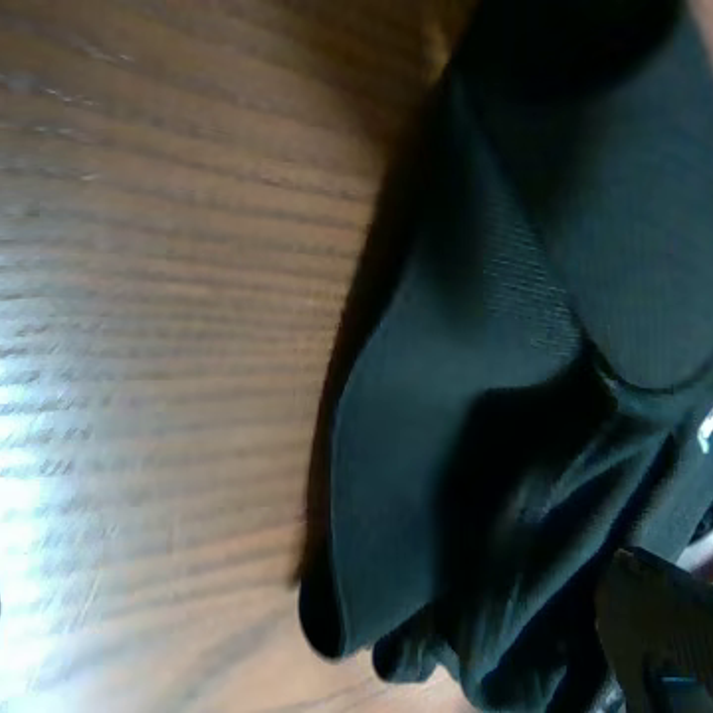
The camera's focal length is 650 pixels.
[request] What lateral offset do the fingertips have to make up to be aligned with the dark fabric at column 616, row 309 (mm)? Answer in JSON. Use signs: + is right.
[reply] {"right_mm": 56}
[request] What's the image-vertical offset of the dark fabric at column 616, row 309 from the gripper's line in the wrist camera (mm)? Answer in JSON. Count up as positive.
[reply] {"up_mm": 31}
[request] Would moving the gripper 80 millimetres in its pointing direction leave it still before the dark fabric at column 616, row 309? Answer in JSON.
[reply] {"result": false}
